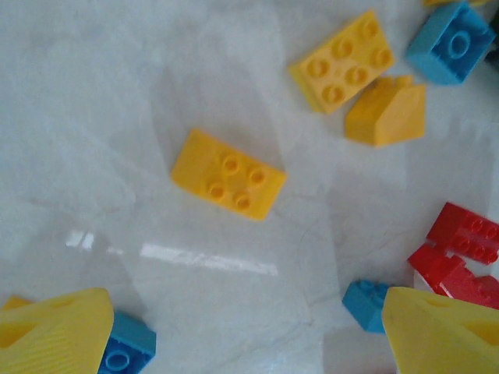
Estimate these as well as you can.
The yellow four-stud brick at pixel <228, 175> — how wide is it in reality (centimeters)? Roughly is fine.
Somewhere near 3 cm.
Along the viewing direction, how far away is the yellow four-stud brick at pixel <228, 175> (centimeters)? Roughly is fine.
Its depth is about 16 cm.
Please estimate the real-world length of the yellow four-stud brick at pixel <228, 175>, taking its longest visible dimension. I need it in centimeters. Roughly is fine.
It's 6 cm long.
